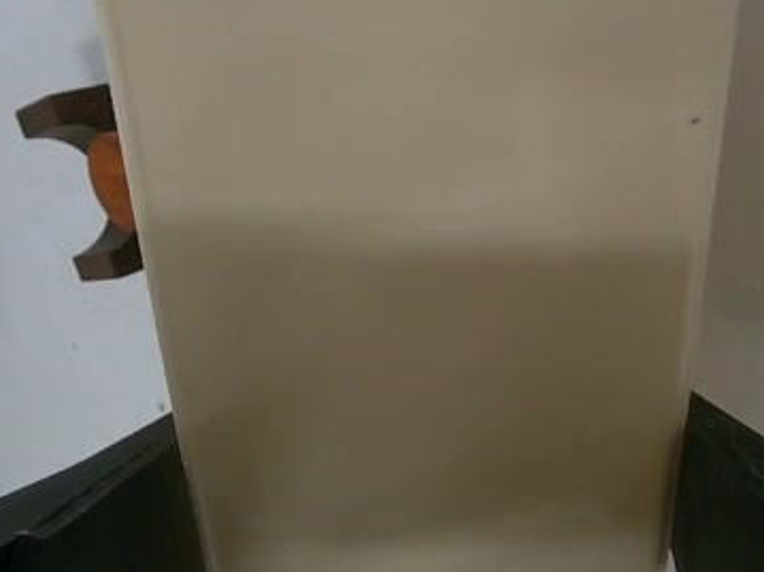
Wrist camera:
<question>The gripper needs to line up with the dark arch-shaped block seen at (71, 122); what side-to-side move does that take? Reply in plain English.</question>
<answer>The left/right gap between the gripper fingers and the dark arch-shaped block seen at (71, 122) measures 0.119 m left.</answer>
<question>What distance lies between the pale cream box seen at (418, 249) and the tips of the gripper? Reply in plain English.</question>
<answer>The Euclidean distance from the gripper fingertips to the pale cream box seen at (418, 249) is 0.051 m.</answer>
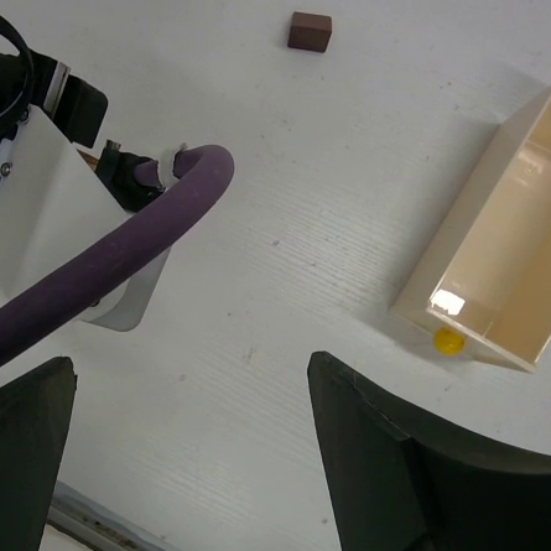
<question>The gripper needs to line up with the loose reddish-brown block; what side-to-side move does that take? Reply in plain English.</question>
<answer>The left/right gap between the gripper fingers and the loose reddish-brown block measures 0.081 m right.</answer>
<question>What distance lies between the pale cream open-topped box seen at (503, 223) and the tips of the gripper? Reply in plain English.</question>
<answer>The Euclidean distance from the gripper fingertips to the pale cream open-topped box is 0.312 m.</answer>
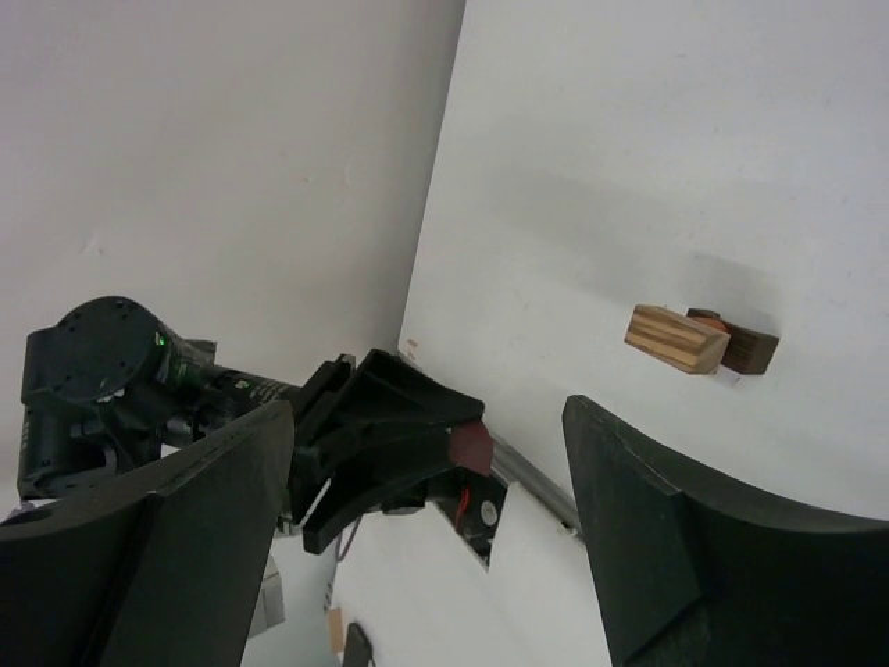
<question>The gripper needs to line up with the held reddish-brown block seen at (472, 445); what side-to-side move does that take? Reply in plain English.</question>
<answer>The left/right gap between the gripper fingers and the held reddish-brown block seen at (472, 445) measures 0.021 m right.</answer>
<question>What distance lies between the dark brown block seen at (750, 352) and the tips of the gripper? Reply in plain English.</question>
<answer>The Euclidean distance from the gripper fingertips to the dark brown block seen at (750, 352) is 0.313 m.</answer>
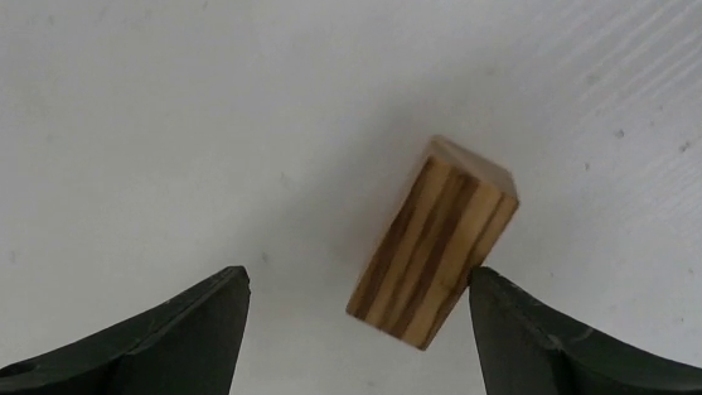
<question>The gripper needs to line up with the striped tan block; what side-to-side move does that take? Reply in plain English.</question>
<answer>The left/right gap between the gripper fingers and the striped tan block measures 0.023 m right.</answer>
